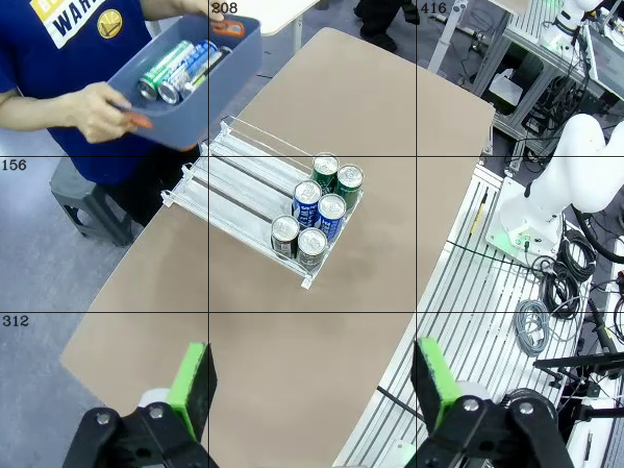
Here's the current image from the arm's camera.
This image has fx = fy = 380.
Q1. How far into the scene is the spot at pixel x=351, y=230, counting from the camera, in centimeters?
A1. 81.3 centimeters.

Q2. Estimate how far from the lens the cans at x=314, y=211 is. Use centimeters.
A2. 71.0 centimeters.

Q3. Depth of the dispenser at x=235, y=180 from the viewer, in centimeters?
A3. 83.3 centimeters.

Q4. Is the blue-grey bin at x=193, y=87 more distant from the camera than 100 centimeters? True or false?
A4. False.

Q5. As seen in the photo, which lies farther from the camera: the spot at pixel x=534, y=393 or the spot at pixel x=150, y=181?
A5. The spot at pixel x=150, y=181.

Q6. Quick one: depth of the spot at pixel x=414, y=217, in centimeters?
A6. 83.6 centimeters.

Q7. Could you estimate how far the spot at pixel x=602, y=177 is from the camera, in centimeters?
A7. 59.9 centimeters.

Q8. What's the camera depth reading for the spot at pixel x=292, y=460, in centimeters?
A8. 62.9 centimeters.

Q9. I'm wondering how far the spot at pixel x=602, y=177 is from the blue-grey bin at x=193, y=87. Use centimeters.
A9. 81.8 centimeters.

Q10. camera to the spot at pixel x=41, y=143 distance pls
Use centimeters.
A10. 187.3 centimeters.

